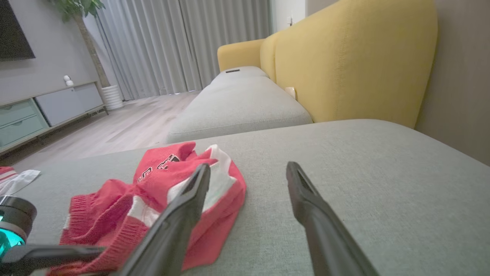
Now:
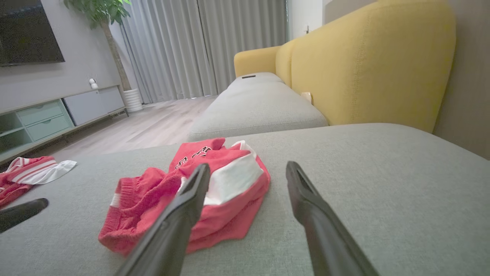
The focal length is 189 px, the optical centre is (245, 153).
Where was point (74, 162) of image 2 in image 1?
[37, 172]
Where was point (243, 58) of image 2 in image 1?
[227, 51]
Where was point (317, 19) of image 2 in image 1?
[300, 11]
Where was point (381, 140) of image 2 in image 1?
[364, 139]
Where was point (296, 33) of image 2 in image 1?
[280, 26]
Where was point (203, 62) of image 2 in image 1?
[186, 56]
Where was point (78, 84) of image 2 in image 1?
[51, 81]
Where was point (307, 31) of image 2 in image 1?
[290, 24]
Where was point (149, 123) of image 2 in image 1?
[130, 121]
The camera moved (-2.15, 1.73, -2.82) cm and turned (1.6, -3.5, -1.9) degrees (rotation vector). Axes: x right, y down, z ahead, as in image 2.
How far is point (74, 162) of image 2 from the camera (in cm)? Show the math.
In image 1: (37, 172)
Lens distortion: too large to triangulate
Depth ≈ 48.5 cm
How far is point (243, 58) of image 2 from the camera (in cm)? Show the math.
In image 1: (227, 51)
Lens distortion: small
Without the rotation = (227, 51) rotated by (-1.6, 3.5, 1.9) degrees = (242, 58)
Shift in x = 242 - 243 = -1 px, too small to triangulate
Depth ≈ 278.8 cm
